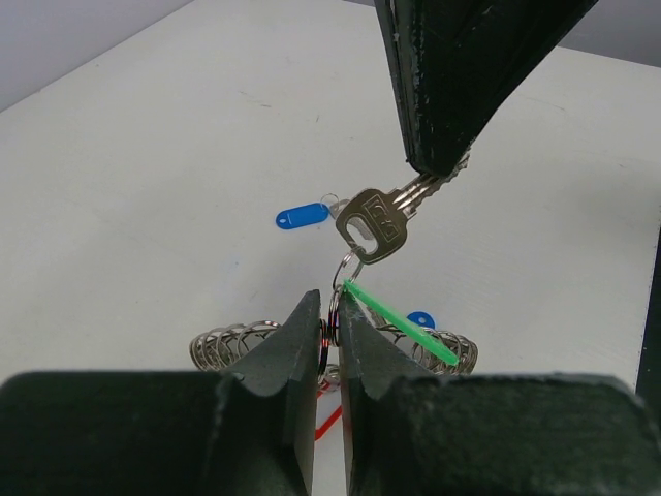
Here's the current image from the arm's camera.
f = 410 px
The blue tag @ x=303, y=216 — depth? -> roughly 0.364 m
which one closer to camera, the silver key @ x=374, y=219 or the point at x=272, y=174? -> the silver key @ x=374, y=219
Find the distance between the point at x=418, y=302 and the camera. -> roughly 0.311 m
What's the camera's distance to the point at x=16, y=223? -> roughly 0.375 m
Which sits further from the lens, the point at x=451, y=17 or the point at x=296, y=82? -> the point at x=296, y=82
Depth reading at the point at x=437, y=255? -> roughly 0.336 m
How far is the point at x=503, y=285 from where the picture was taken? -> roughly 0.317 m
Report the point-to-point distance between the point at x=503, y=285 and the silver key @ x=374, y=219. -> roughly 0.229 m
